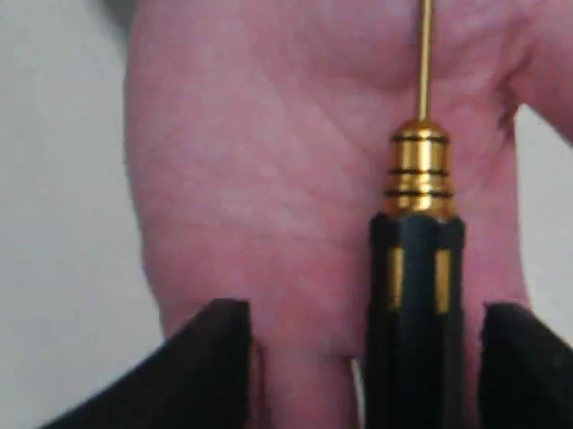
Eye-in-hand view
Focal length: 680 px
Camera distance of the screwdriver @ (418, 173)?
Around 4.5 in.

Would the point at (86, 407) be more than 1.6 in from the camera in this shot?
Yes

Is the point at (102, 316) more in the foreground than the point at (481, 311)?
No

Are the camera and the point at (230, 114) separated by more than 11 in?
No

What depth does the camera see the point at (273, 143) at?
5.0 in.

